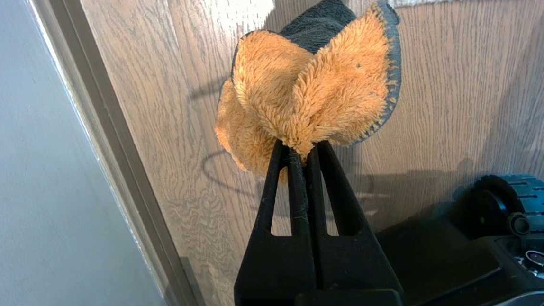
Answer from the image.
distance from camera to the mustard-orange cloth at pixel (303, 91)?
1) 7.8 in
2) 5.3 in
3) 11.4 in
2)
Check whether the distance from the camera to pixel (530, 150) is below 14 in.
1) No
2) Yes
1)
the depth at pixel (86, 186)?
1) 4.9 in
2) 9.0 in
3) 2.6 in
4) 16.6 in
4)
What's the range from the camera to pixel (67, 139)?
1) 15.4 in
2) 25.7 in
1)
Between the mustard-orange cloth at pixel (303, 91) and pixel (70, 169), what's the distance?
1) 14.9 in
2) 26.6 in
1)
